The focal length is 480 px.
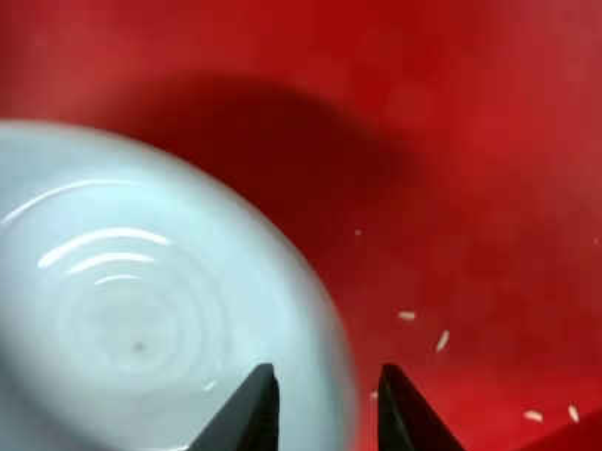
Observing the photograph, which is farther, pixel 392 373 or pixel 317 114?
pixel 317 114

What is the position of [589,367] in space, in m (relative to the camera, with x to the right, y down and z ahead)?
(0.096, 0.047, 0.154)

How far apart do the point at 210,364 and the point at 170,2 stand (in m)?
0.095

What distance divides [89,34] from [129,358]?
86mm

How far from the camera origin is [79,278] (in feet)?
0.418

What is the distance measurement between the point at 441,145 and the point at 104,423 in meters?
0.123

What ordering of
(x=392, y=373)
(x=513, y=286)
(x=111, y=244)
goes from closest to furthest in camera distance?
(x=392, y=373), (x=111, y=244), (x=513, y=286)

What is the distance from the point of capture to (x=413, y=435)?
6.5 cm

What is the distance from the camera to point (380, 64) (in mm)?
129

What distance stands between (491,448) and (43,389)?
5.58 inches

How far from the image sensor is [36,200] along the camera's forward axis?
0.116 meters

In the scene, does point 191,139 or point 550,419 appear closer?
point 191,139

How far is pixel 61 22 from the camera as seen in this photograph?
0.416 ft

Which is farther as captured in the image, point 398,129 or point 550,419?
point 550,419

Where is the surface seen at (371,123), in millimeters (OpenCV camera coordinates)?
(20, -29, 133)

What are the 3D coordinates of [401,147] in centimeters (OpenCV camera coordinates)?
(2.9, -2.2, 13.5)

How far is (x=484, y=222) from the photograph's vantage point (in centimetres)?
14.1

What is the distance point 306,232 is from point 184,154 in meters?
0.041

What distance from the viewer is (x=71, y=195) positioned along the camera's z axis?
0.382ft

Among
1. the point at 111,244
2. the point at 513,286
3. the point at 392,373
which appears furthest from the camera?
the point at 513,286

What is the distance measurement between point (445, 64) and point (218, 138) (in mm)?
66

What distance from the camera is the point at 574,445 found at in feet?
0.516

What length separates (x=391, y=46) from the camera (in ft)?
0.419
